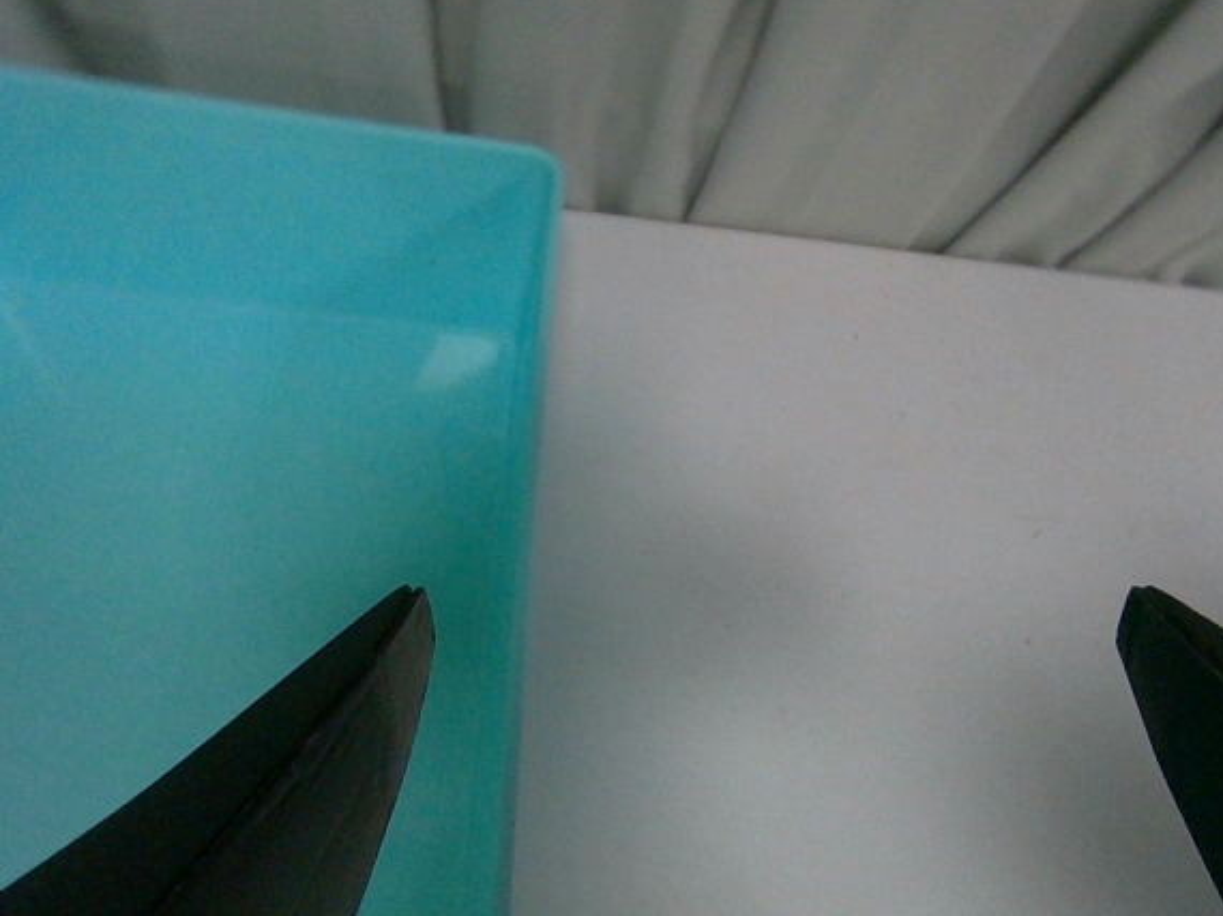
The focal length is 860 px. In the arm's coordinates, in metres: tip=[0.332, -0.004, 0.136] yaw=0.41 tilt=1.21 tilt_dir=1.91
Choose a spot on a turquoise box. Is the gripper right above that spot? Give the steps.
Turquoise box: at (260, 425)
Where the gripper would land: (555, 913)
Gap right in the picture: about -0.138 m
Gap up in the picture: about 0.162 m
Picture right, in the arm's axes = (cos(yaw), sin(yaw)) = (cos(0.41), sin(0.41)) = (0.917, 0.399)
Picture up, in the arm's axes = (-sin(yaw), cos(yaw)) = (-0.399, 0.917)
Move = gap right * picture right + gap up * picture up = -0.138 * (0.917, 0.399) + 0.162 * (-0.399, 0.917) = (-0.191, 0.093) m
Goal = tip + move = (0.332, -0.004) + (-0.191, 0.093) = (0.141, 0.089) m
Distance to move = sqrt((-0.191)^2 + 0.093^2) = 0.212 m
Lined up (within 0.02 m)? 0.212 >= 0.02, so no
